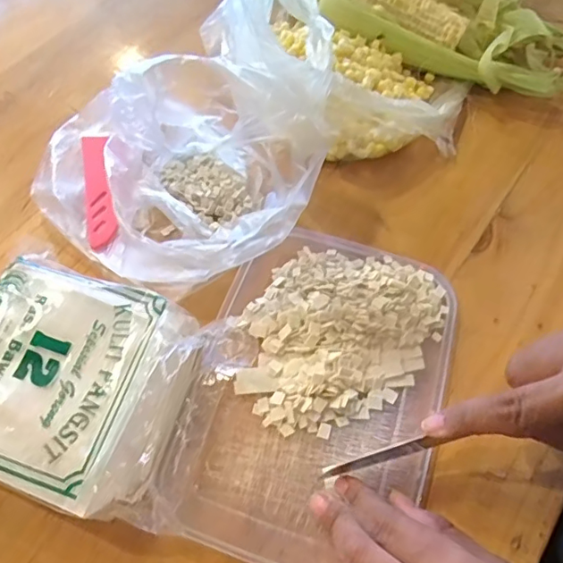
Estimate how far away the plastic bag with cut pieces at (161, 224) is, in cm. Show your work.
Edges: (53, 134), (294, 226)
Actual size ~ 15.9 cm
Size in pixels = sqrt((294 - 53)**2 + (226 - 134)**2) = 258 px
Focal length ~ 540 px
Depth = focal length * actual size / size in pixels = 540 * 15.9 / 258 = 33.3 cm
